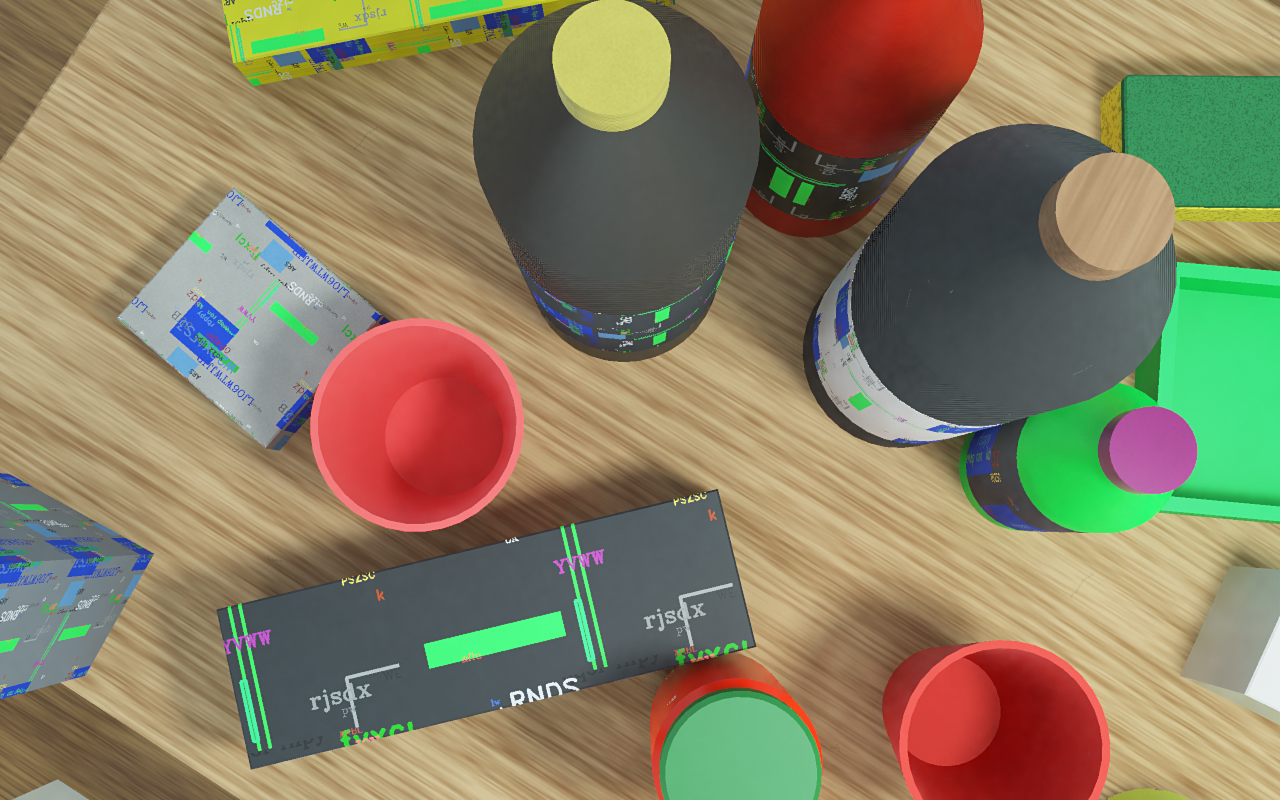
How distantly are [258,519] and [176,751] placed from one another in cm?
11.0

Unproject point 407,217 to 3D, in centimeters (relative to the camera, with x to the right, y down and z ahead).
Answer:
(-10.8, -8.5, 68.4)

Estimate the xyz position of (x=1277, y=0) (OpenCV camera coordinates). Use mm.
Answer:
(661, -414, 1526)

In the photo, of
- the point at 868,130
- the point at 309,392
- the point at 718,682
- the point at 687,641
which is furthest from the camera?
the point at 309,392

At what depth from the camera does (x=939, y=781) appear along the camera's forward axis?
630mm

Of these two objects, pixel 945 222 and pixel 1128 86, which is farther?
pixel 1128 86

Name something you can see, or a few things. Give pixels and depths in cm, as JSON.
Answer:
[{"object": "box", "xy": [250, 319], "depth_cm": 65.2}, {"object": "bottle", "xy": [1080, 465], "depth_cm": 52.8}]

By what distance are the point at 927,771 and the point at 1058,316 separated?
0.30m

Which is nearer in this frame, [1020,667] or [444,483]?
[1020,667]

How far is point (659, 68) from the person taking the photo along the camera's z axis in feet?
1.22

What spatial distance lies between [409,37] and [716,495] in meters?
0.25

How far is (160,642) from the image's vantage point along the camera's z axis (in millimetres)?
668

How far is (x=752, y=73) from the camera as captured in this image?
540 millimetres

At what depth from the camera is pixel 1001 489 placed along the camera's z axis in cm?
60.4

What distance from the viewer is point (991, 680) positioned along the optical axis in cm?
66.3

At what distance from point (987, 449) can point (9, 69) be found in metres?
1.25

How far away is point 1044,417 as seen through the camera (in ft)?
1.81

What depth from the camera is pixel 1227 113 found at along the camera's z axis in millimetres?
651
